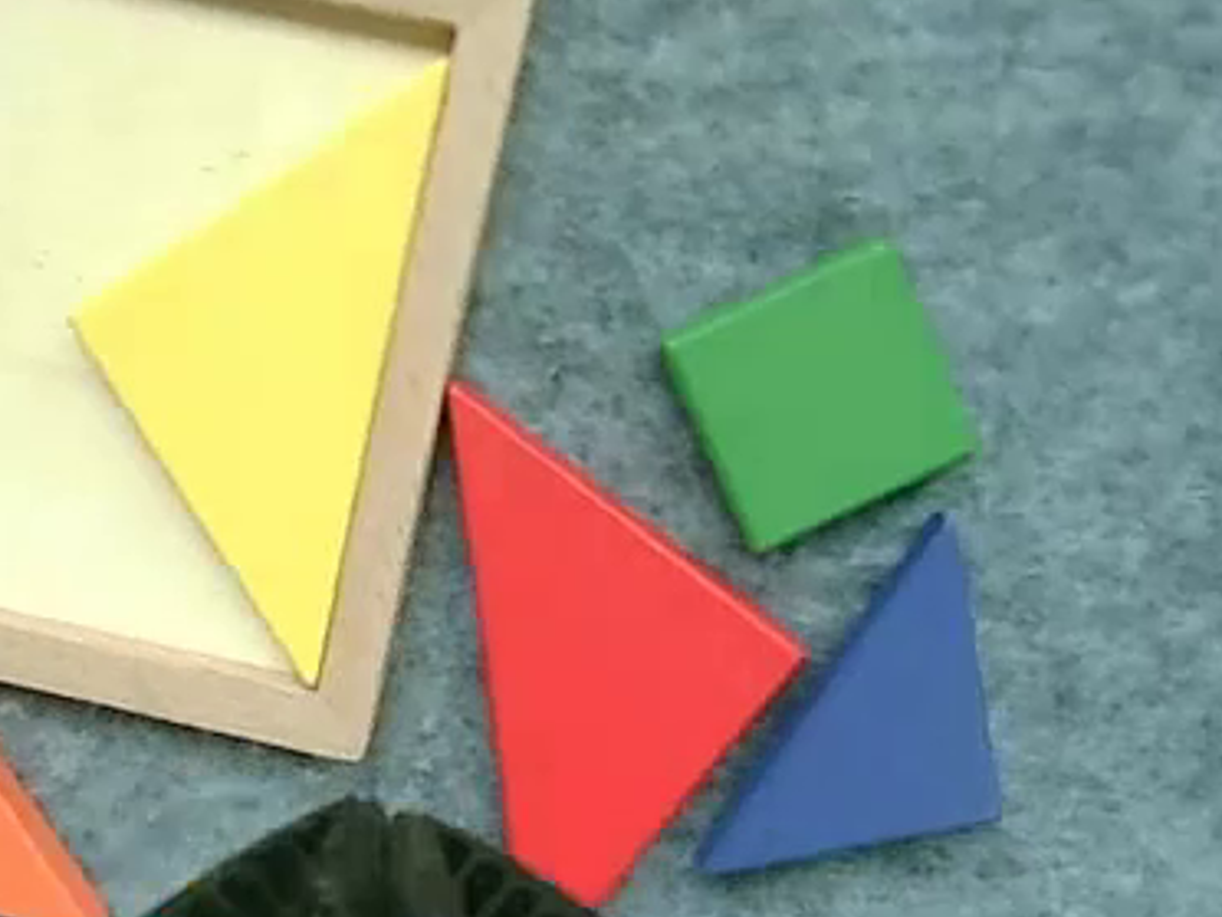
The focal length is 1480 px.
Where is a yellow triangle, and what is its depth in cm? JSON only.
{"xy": [241, 343], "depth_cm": 22.2}
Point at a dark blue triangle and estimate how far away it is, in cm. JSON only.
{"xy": [878, 760], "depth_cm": 22.2}
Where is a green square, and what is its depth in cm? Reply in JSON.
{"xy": [813, 382], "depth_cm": 21.4}
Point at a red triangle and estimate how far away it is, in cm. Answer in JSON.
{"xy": [629, 662], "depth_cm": 22.4}
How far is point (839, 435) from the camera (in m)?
0.215
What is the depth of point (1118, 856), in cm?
23.1
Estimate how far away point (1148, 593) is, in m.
0.224
